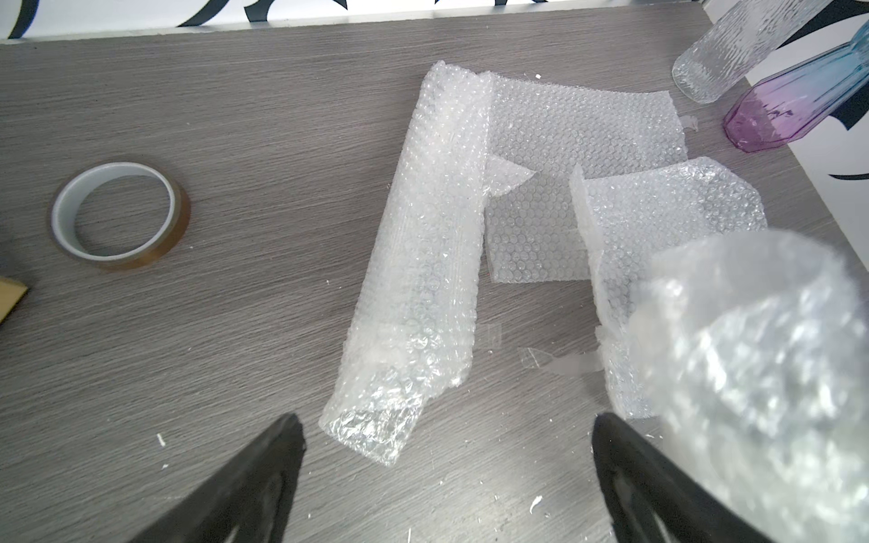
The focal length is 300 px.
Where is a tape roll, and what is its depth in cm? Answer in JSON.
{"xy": [119, 214], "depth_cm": 26.0}
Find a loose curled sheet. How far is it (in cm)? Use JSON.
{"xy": [423, 263], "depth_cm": 21.6}
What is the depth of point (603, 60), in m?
0.451
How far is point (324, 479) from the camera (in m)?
0.241
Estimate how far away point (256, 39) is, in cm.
34.4
